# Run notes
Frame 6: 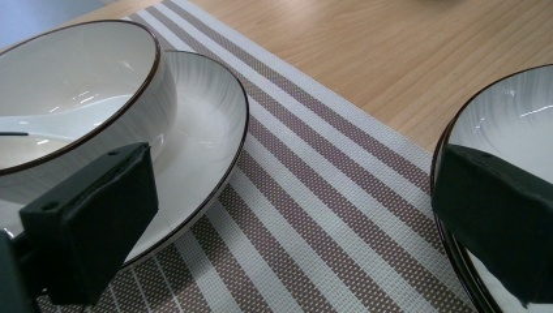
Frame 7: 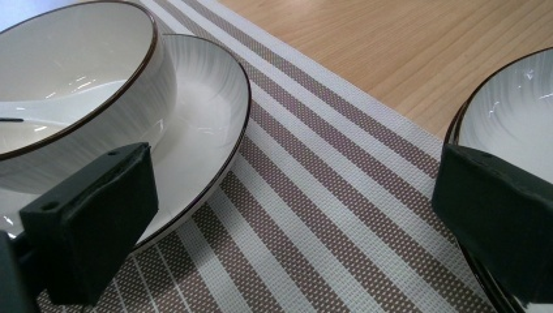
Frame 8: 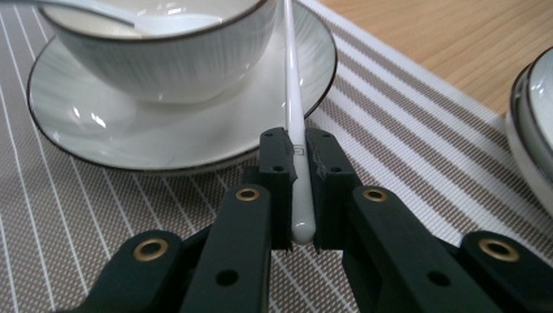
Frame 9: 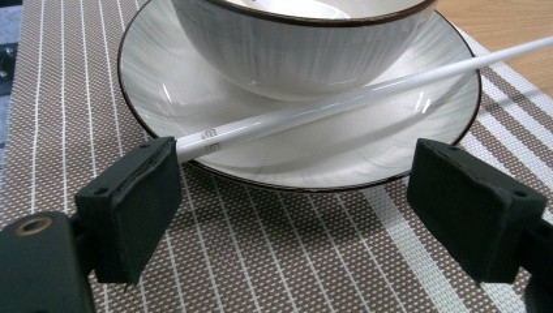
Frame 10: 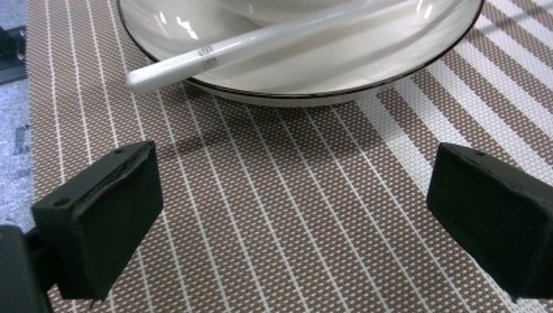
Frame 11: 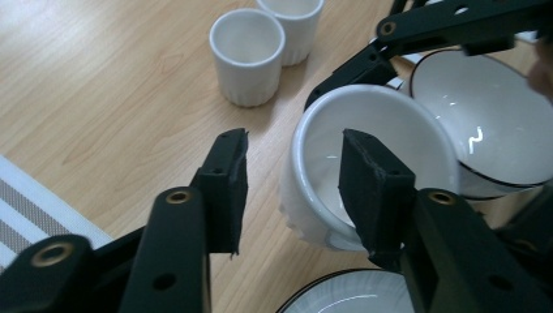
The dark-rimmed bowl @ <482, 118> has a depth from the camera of 0.241 meters.
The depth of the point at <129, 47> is 0.302 meters.
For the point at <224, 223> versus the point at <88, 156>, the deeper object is the point at <88, 156>.
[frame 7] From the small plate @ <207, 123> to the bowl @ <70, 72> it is 0.091 meters.
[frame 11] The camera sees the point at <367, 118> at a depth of 0.129 meters.
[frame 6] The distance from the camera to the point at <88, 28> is 0.174 meters.
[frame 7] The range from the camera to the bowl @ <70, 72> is 0.179 meters.
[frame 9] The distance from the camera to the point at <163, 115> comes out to 0.131 meters.
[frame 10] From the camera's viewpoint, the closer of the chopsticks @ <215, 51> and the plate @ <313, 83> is the chopsticks.
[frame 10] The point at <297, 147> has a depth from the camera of 0.129 meters.
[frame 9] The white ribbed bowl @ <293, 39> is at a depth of 0.086 meters.
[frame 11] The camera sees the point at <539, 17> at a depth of 0.088 meters.
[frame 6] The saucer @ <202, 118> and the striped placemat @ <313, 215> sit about 0.108 meters from each other.
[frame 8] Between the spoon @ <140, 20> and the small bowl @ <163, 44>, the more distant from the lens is the spoon.
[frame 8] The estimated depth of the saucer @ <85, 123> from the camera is 0.162 meters.
